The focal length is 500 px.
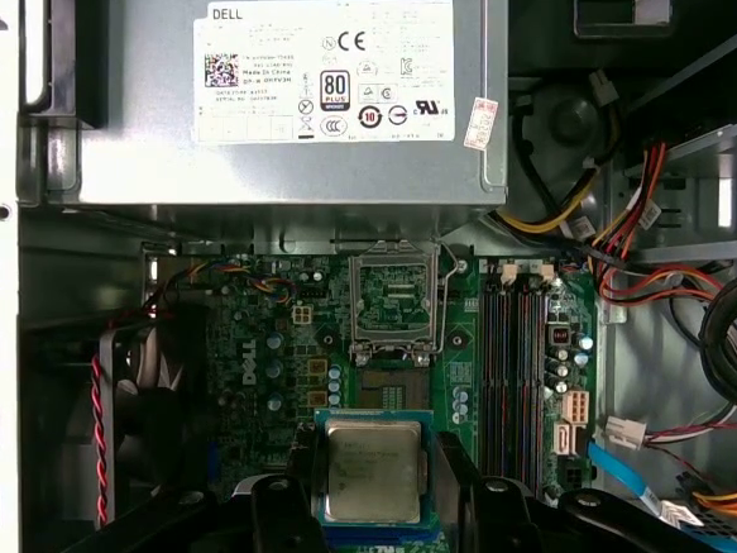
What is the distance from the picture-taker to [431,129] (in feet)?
0.494

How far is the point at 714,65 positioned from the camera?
22.3 cm

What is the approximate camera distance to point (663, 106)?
0.849 feet

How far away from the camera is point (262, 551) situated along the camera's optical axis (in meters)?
0.080

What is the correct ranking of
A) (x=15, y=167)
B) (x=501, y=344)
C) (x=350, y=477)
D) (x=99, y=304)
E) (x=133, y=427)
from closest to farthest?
(x=15, y=167) < (x=350, y=477) < (x=133, y=427) < (x=99, y=304) < (x=501, y=344)

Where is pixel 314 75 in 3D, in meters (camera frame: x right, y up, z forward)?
(-0.016, 0.060, 0.150)

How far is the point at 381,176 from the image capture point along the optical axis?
15.1cm

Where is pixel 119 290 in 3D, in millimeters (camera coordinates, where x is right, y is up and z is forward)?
(-113, -6, 224)

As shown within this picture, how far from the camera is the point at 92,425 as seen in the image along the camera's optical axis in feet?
0.494

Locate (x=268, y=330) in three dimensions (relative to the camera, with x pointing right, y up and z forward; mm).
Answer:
(-58, -32, 290)

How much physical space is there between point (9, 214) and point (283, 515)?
11.1cm

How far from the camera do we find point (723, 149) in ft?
0.771

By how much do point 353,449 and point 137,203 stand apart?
102 mm

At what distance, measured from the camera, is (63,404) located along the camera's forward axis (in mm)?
151

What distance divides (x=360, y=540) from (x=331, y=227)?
4.84 inches

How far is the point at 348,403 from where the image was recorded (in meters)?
0.289

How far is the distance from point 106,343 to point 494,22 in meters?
0.151

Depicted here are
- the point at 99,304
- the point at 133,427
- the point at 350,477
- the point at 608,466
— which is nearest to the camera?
the point at 350,477

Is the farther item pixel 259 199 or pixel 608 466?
pixel 608 466

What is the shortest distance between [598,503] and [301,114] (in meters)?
0.126

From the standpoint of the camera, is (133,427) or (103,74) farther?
(133,427)

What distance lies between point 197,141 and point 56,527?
0.125m

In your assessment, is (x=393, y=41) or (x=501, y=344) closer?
(x=393, y=41)
